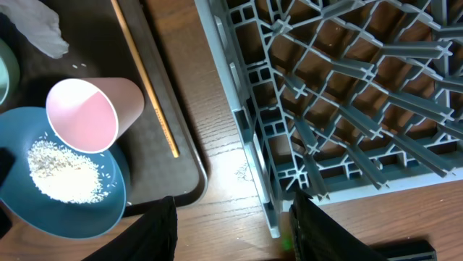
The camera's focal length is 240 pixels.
Input: The pale pink cup would fall on which page of a book spread, right or left, if the image is printed as-is?
Output: Left.
Input: Turning the picture 90 degrees anticlockwise into portrait, which half would hold the pale pink cup, the top or bottom?
Output: Bottom.
